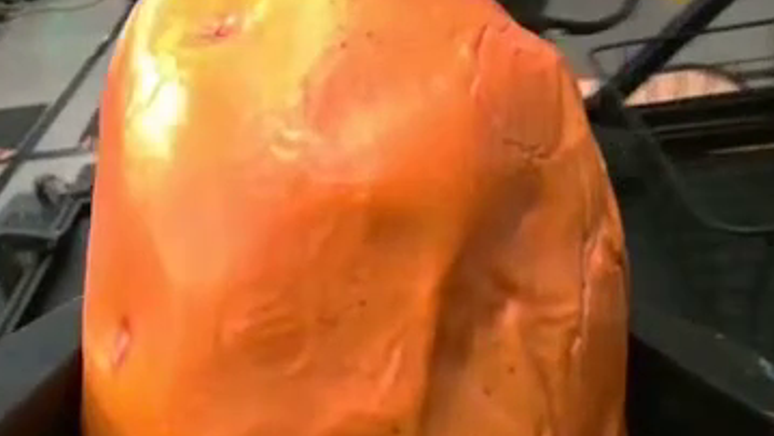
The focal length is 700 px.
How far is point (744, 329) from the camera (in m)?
0.49
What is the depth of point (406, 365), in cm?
6.4
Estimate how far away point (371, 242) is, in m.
0.07
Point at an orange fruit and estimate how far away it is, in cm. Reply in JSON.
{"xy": [343, 249], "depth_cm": 6.5}
